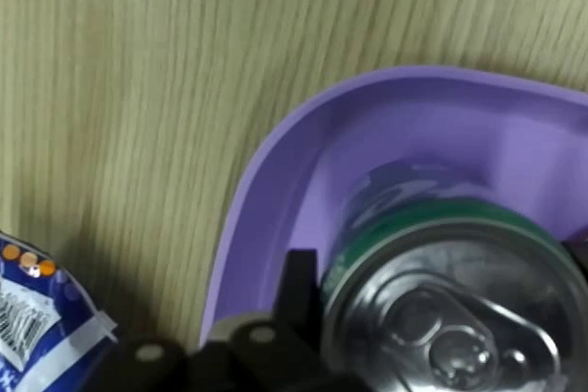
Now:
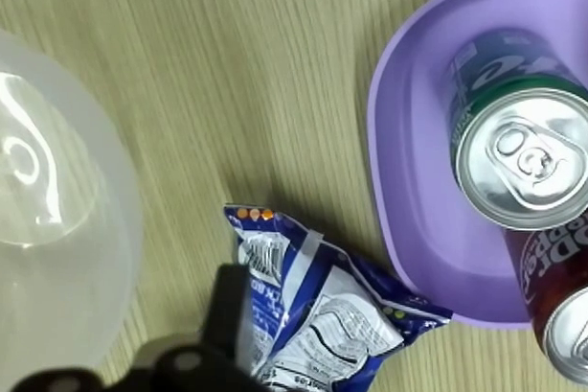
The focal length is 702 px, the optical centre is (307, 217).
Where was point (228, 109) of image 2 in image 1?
[59, 104]
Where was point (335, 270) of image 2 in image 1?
hidden
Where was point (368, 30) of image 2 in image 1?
[285, 79]
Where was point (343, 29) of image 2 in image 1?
[253, 64]
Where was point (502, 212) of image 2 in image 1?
out of view
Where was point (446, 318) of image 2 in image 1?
out of view
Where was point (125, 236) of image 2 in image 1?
out of view
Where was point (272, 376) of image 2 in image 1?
out of view
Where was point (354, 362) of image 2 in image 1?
out of view
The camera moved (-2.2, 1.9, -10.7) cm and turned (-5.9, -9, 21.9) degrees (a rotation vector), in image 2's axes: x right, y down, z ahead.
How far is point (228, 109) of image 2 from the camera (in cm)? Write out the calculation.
In image 1: (59, 104)
Lens distortion: small
With the camera's turn undone = (59, 104) rotated by (5.9, 9, -21.9) degrees = (136, 115)
Parallax in x = 136 - 228 = -92 px
Pixels from centre = 136 - 307 = -171 px
Depth = (focal length * move right - pixels from centre * move ahead) / parallax = (702 * (-2.2) - (-171) * (-10.7)) / (-92) = (-1544.4 - 1829.7) / (-92) = -3374.1 / (-92) = 36.7 cm
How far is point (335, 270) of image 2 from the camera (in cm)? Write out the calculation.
In image 1: hidden, so can't triangulate
Depth by eye ≈ 34.9 cm
